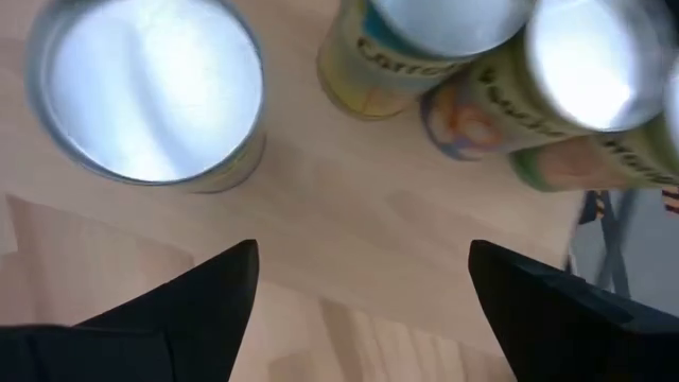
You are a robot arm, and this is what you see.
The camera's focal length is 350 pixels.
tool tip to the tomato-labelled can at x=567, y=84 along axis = 5.3 cm.
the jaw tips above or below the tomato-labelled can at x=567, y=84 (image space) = Below.
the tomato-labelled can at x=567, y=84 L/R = Right.
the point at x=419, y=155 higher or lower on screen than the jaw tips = Higher.
